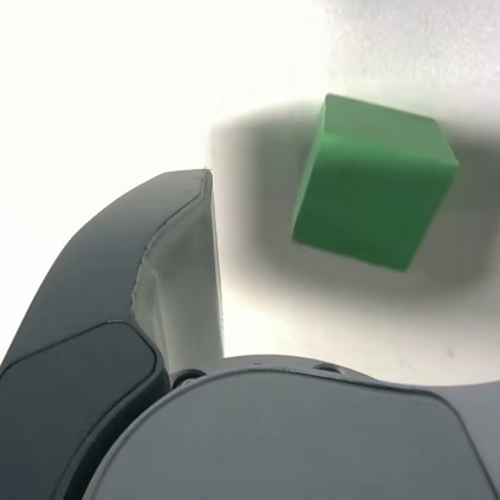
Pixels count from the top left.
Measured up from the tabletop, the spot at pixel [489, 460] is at 5 inches.
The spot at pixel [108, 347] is 5 inches above the tabletop.
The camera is 7 inches above the tabletop.
